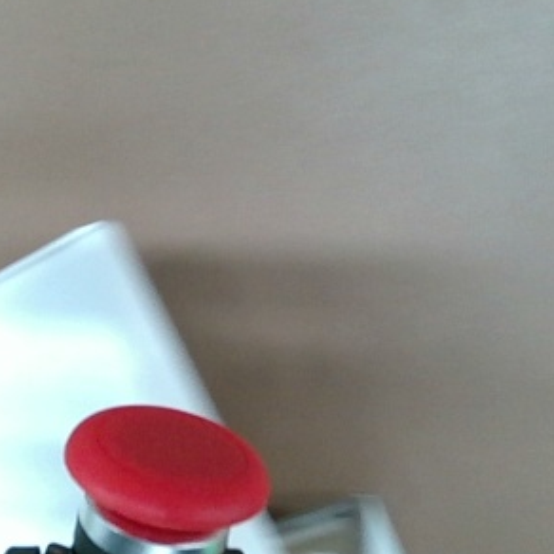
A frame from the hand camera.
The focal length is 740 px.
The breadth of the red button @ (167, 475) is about 3.8 cm.
